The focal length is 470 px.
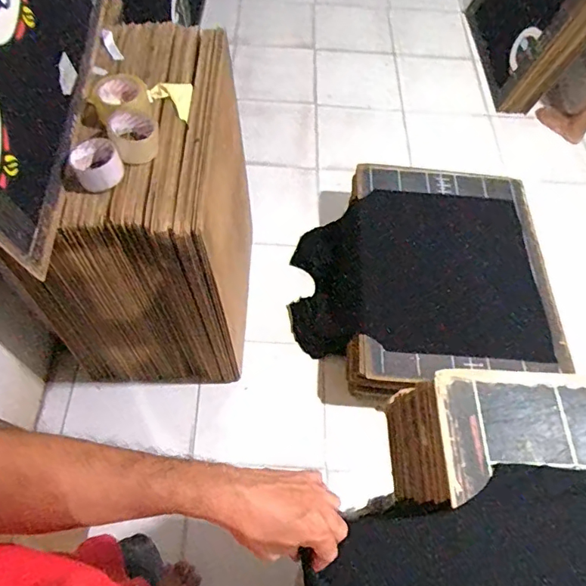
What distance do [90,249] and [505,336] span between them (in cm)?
126.4

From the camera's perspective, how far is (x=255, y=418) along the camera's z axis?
4.887 ft

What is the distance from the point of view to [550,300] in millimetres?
1533

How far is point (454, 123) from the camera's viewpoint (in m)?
2.303

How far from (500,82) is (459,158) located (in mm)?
584

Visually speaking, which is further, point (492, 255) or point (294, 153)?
point (294, 153)

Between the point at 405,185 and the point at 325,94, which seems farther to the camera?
the point at 325,94

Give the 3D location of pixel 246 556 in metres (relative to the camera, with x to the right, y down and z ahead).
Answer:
(-0.131, 0.727, 1.282)

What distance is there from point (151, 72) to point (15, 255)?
57.3 centimetres

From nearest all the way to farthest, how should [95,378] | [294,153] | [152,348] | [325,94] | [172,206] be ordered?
[172,206] → [152,348] → [95,378] → [294,153] → [325,94]

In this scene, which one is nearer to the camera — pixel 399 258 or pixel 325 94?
pixel 399 258

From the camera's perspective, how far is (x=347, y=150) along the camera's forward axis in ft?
7.421

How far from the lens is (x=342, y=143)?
7.456 feet

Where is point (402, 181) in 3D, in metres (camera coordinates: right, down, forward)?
(0.382, -0.392, 1.715)

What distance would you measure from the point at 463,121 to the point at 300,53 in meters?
0.892

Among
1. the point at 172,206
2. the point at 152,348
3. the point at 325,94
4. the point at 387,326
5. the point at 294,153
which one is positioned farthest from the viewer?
the point at 325,94

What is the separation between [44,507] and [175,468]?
0.360 feet

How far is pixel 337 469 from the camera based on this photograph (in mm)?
1452

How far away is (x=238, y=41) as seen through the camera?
238.4 centimetres

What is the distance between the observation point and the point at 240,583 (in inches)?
49.04

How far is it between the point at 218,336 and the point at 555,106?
1933mm

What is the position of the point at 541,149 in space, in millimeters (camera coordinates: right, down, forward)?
(1111, -645, 2240)

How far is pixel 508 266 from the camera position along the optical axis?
1617mm
